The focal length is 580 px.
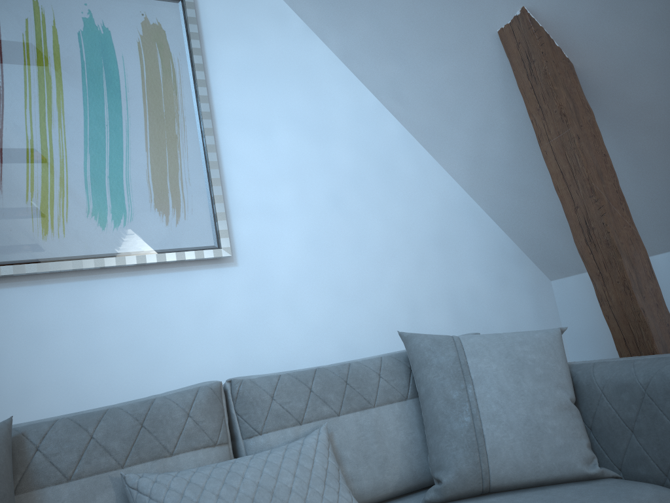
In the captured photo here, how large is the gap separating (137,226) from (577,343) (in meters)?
2.20

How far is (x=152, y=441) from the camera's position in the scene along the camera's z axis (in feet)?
4.72

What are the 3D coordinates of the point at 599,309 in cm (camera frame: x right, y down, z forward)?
(129, 28, 284)

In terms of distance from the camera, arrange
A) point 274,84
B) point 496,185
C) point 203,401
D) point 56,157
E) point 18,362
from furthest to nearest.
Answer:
1. point 496,185
2. point 274,84
3. point 56,157
4. point 18,362
5. point 203,401

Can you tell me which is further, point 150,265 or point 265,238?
point 265,238

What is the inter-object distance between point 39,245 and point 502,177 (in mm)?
1991

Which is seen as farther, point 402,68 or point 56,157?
point 402,68

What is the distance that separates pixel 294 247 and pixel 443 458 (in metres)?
1.17

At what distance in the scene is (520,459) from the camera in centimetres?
152

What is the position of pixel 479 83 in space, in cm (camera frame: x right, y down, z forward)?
(61, -71, 244)

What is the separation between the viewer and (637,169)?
230cm

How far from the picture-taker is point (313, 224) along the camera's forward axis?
2.54 metres

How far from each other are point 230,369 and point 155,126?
1.00 m

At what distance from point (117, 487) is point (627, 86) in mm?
2067

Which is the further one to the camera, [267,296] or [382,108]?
[382,108]

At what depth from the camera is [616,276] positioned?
6.67 feet

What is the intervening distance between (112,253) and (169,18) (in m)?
1.04

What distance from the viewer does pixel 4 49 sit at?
211 cm

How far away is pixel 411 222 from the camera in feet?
9.10

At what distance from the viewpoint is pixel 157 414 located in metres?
1.48

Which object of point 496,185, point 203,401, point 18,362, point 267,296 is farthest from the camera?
point 496,185

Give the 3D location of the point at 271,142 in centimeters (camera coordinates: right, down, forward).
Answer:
(-28, -48, 254)

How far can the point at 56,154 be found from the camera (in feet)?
6.89
